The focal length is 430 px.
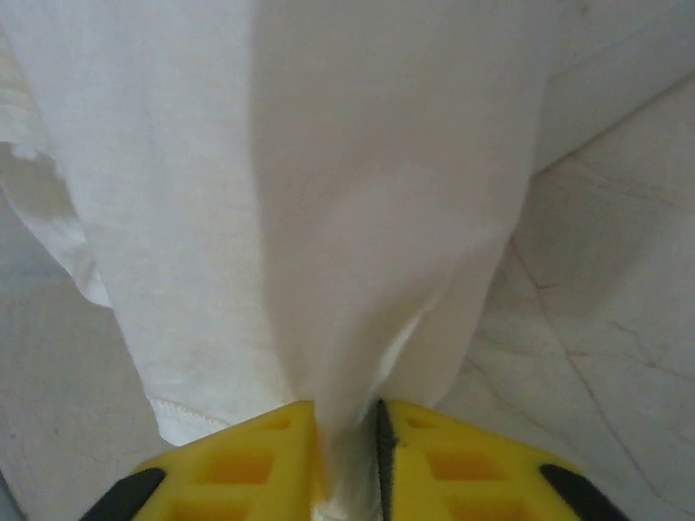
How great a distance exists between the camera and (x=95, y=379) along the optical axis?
16.1cm

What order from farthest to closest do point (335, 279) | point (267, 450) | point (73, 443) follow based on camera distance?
point (73, 443), point (335, 279), point (267, 450)

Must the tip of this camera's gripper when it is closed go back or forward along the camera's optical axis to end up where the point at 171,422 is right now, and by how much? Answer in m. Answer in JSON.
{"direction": "forward", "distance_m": 0.031}

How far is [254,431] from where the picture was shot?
75 millimetres

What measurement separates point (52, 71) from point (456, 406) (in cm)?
12.4

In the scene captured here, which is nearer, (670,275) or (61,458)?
(670,275)

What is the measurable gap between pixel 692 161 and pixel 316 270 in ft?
0.237

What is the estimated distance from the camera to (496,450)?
6.7 centimetres

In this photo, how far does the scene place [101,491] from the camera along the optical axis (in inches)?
6.49

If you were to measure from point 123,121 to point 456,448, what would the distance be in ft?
0.321

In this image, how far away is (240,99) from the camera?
0.085 metres

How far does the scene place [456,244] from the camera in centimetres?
8.6

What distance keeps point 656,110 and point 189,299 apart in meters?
0.105

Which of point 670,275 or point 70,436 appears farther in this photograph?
point 70,436

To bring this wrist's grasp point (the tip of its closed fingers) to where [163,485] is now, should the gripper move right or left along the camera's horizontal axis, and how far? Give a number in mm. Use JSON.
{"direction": "left", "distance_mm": 27}

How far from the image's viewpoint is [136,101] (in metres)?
0.094

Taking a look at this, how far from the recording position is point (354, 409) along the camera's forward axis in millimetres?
88

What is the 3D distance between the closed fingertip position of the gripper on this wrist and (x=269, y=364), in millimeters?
23

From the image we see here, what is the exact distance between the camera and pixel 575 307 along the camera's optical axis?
0.276 feet

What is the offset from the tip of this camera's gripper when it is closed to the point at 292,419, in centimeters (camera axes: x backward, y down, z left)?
(1.3, -0.5, 1.1)

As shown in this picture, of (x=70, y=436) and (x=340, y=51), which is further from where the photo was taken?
(x=70, y=436)

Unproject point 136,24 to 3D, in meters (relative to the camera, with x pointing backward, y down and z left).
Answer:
(-0.088, -0.050, 0.043)

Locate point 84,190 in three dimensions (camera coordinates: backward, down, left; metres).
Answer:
(-0.108, -0.018, 0.066)

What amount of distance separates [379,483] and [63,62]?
4.71 inches

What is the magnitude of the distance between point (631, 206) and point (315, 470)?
0.257ft

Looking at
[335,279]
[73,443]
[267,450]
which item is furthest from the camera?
[73,443]

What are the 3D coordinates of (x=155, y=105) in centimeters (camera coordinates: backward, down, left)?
(-9.1, -3.4, 4.0)
